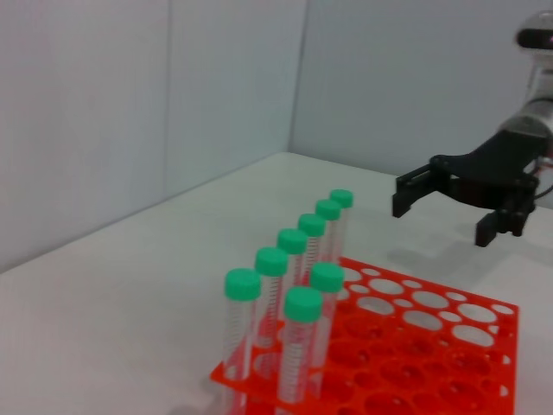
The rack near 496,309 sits 44.9 cm from the camera.
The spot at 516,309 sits 42.6 cm from the camera.
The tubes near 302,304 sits 28.2 cm from the camera.
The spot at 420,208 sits 79.6 cm from the camera.
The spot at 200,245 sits 60.3 cm from the camera.
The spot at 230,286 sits 29.5 cm from the camera.
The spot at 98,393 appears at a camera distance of 37.2 cm.
